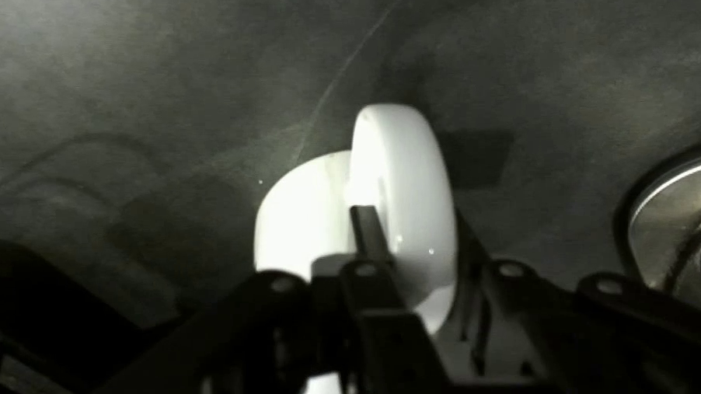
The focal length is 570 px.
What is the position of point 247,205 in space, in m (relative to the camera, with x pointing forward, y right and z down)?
(0.237, -0.043, 0.004)

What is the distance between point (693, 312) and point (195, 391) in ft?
0.316

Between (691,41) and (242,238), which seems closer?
(691,41)

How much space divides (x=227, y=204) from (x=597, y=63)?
5.91 inches

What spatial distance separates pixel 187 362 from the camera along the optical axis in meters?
0.093

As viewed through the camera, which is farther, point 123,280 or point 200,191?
point 123,280

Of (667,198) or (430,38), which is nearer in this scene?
(430,38)

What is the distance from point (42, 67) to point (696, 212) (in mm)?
255

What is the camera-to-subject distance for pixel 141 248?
0.812ft

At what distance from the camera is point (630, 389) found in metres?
0.088

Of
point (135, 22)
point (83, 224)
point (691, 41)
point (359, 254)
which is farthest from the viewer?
point (83, 224)

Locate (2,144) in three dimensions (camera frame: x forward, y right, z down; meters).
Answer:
(0.204, -0.131, -0.020)

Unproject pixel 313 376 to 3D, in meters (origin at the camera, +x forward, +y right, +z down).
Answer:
(0.123, -0.008, 0.039)

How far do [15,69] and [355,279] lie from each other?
0.473 ft

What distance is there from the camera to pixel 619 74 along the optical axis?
0.213 metres

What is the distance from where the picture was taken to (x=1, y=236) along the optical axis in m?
0.235

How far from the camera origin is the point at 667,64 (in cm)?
21.2

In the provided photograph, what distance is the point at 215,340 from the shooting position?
99 millimetres

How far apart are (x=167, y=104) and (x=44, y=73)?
0.042 metres

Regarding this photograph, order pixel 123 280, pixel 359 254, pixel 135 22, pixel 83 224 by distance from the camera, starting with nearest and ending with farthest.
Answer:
pixel 359 254 → pixel 135 22 → pixel 83 224 → pixel 123 280

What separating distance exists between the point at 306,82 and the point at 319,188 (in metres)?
0.038

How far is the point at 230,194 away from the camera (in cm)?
23.2

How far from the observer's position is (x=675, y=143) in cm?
23.8
